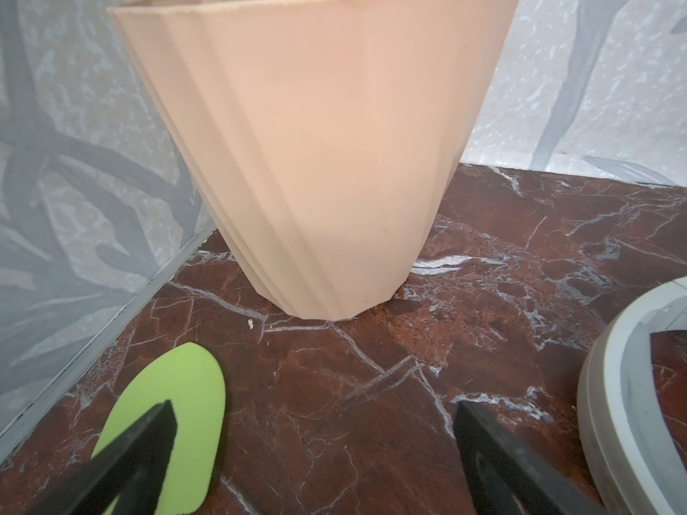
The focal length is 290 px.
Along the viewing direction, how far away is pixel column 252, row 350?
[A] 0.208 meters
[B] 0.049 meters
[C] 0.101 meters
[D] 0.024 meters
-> [A] 0.208 meters
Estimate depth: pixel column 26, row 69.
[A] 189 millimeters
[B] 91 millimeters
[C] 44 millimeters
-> [A] 189 millimeters
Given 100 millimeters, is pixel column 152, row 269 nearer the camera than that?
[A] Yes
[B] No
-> [B] No
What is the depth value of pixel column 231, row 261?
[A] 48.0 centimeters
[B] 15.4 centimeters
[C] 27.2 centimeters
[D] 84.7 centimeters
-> [C] 27.2 centimeters
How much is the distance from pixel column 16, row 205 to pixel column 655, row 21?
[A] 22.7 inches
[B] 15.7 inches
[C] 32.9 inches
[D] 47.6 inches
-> [A] 22.7 inches
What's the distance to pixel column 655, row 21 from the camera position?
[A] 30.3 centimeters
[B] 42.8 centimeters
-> [A] 30.3 centimeters
